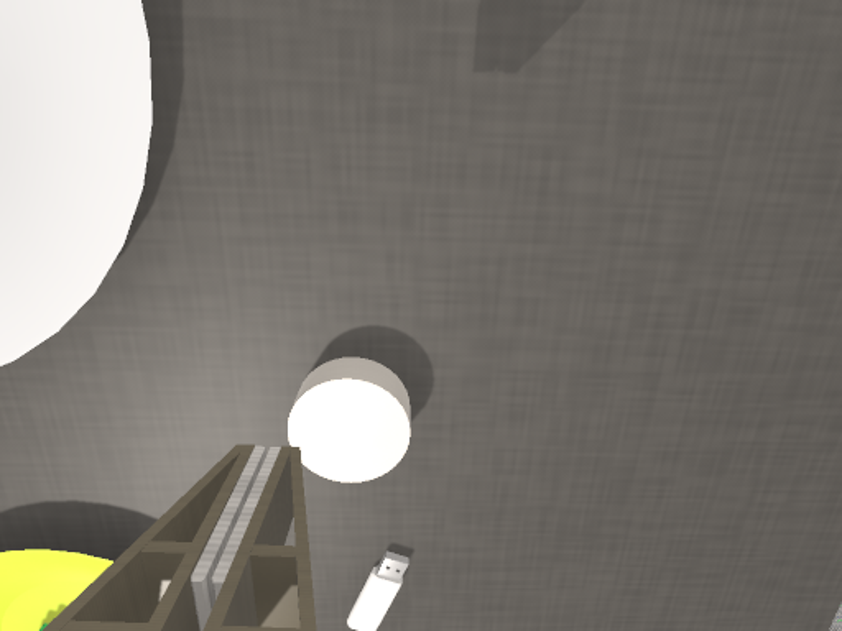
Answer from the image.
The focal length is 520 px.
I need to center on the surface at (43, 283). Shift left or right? left
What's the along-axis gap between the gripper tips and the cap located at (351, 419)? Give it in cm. 8.7 centimetres
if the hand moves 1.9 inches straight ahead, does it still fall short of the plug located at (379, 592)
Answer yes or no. yes
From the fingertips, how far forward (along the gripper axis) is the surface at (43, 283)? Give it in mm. 91 millimetres
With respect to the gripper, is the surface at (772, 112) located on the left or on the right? right
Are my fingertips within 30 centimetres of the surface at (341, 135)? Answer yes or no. yes
